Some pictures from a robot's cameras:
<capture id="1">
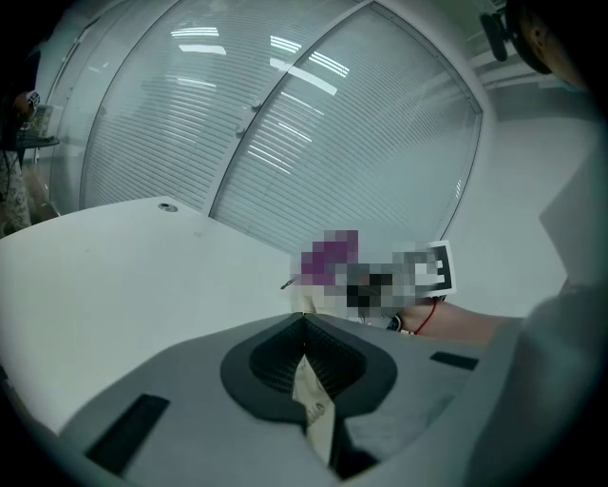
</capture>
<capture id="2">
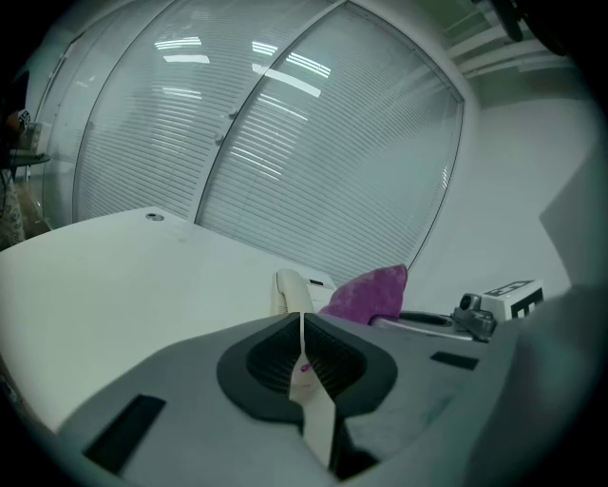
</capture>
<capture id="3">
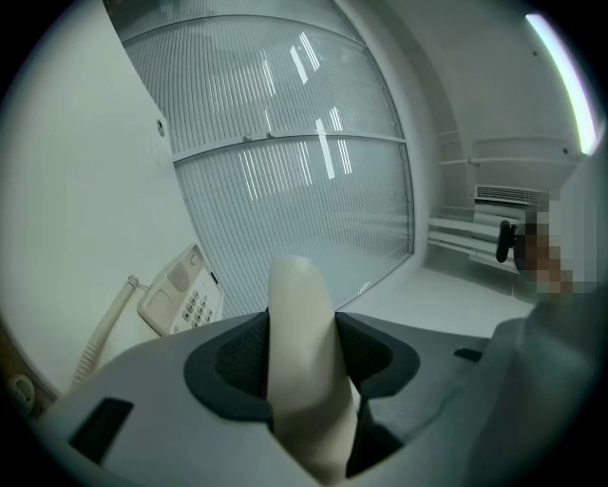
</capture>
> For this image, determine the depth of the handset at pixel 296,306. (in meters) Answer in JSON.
{"estimate_m": 0.096}
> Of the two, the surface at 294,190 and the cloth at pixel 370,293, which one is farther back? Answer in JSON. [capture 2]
{"estimate": "surface at 294,190"}
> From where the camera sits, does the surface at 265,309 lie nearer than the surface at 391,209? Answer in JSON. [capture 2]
{"estimate": true}
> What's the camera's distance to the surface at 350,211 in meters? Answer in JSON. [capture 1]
{"estimate_m": 0.557}
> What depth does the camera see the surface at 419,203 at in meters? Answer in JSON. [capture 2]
{"estimate_m": 0.628}
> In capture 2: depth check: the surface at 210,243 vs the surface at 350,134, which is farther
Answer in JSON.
{"estimate": "surface at 350,134"}
